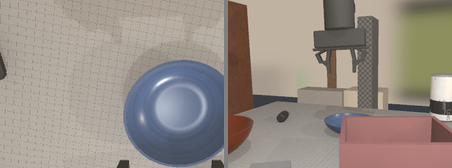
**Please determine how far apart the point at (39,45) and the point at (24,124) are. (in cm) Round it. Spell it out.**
Nine centimetres.

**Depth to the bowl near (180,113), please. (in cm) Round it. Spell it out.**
Thirty centimetres.

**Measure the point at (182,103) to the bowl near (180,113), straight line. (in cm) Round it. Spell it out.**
One centimetre.

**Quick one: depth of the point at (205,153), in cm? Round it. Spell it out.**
Twenty-nine centimetres.

